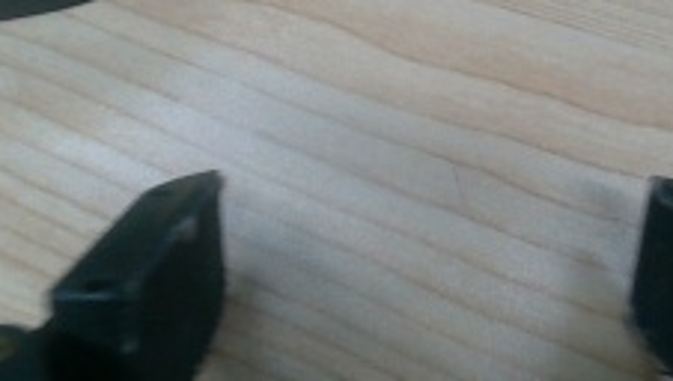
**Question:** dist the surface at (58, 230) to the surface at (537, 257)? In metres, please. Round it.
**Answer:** 0.08m

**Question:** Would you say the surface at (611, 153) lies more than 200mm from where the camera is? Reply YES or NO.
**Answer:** NO

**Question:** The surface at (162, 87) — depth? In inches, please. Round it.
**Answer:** 5in

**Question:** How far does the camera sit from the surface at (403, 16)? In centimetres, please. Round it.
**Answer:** 13cm

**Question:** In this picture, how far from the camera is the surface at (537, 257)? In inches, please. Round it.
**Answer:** 4in

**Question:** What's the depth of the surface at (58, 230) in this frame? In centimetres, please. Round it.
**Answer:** 11cm

